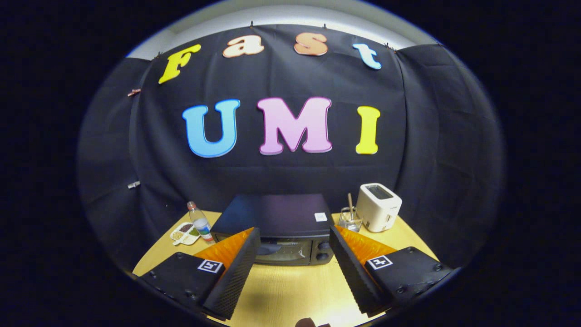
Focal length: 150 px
**Let me know whether the spot at pixel (320, 70) is farther from the camera than 100 centimeters.**
No.

**Is it more than 40 centimeters from the camera to the spot at pixel (200, 159)?**
Yes.

**distance camera the spot at pixel (263, 109)
Tell me briefly.**
60.7 centimeters, roughly.

